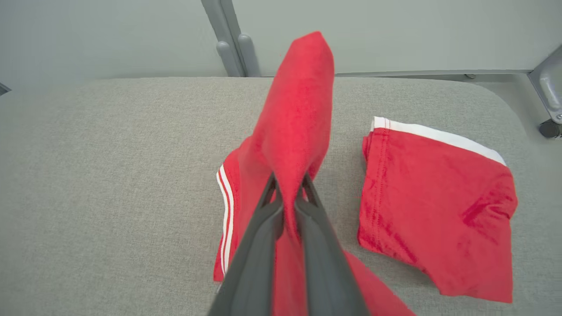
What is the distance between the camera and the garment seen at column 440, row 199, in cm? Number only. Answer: 20.3
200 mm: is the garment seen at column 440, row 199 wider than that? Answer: no
